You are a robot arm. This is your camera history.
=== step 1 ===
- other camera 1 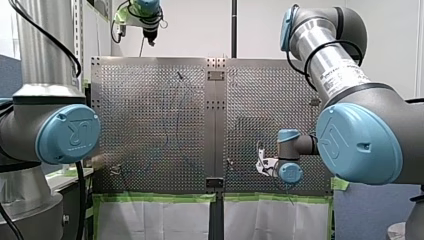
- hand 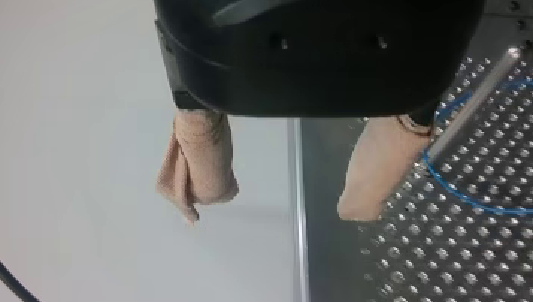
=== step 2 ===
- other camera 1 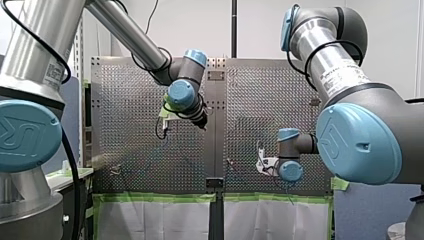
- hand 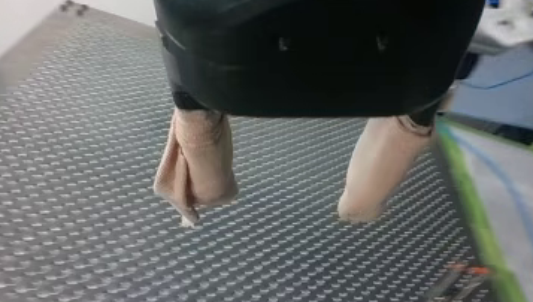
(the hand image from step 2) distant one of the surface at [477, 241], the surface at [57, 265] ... the surface at [477, 241]
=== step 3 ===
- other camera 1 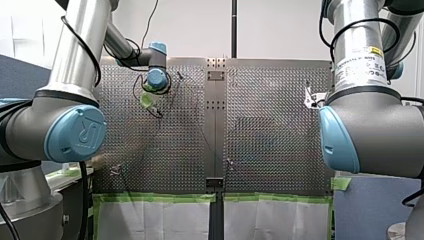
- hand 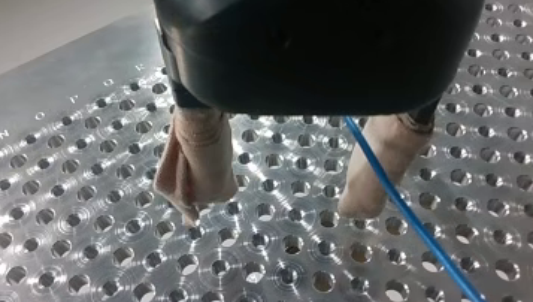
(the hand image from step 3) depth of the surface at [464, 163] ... 210 mm
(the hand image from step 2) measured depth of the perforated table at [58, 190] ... 538 mm
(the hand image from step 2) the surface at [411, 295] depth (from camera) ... 582 mm
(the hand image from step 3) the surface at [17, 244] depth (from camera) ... 200 mm
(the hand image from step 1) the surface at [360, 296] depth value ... 354 mm
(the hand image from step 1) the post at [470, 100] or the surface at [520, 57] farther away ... the post at [470, 100]
